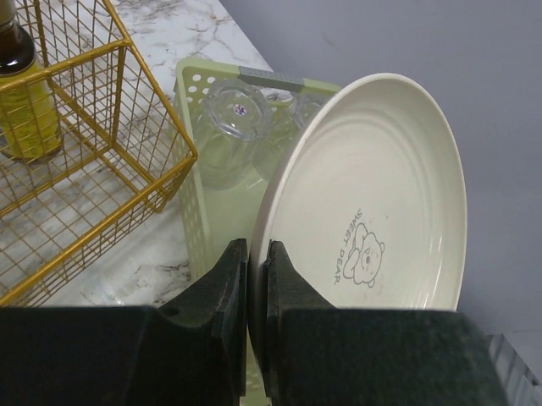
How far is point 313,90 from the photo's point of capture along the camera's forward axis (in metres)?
0.380

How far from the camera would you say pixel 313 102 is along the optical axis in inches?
14.24

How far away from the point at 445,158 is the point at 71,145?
307 mm

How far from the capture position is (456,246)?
0.243 metres

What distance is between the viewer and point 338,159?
0.170 m

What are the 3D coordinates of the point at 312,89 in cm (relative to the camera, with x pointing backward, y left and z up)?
(-37.9, -4.5, 13.5)

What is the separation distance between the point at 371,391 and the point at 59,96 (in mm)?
338

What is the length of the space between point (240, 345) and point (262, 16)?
1.709 feet

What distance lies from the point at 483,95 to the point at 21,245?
46.9 cm

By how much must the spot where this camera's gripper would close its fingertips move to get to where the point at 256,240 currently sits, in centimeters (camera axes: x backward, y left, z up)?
(3.1, 0.0, 0.7)

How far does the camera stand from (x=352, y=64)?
44.1 centimetres

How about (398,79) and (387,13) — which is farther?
(387,13)

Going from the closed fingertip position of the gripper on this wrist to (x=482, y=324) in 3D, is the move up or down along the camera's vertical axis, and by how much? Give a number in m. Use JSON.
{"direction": "down", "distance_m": 0.159}

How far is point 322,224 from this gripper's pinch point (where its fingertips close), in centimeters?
3.7

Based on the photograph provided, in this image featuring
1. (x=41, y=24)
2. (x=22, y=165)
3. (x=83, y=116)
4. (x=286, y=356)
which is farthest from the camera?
(x=83, y=116)

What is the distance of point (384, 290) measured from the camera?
0.213 metres

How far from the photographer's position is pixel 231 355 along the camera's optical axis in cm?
7.1

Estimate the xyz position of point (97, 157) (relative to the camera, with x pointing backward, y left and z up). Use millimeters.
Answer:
(-309, 165, 46)

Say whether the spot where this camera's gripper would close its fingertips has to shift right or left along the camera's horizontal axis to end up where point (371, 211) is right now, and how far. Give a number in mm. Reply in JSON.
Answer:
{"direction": "right", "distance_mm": 64}

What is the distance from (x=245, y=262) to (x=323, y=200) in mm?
66

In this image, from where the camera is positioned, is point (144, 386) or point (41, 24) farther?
point (41, 24)

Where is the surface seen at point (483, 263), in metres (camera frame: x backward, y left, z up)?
(-0.453, -0.290, -0.078)

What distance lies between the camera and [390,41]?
396 mm

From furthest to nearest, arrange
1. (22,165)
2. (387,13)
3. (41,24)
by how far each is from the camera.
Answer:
(387,13) > (22,165) > (41,24)

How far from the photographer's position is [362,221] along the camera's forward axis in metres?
0.190

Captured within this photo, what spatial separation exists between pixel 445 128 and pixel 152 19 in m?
0.382

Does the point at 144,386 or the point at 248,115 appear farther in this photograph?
the point at 248,115
